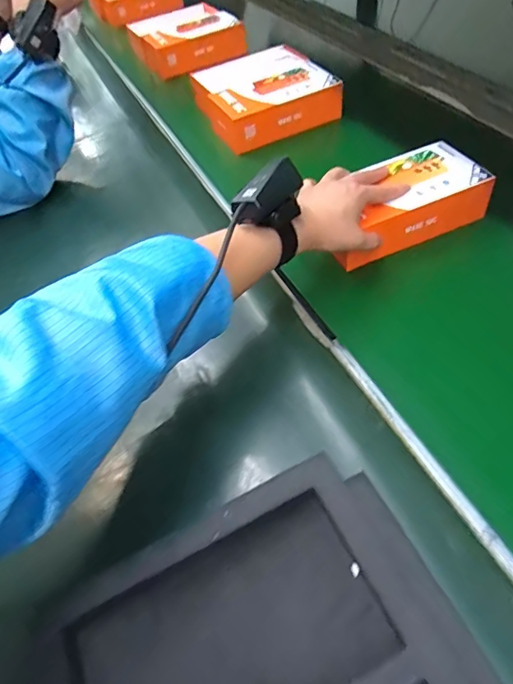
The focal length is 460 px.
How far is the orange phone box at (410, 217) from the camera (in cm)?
55.2
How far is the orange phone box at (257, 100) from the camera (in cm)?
76.2
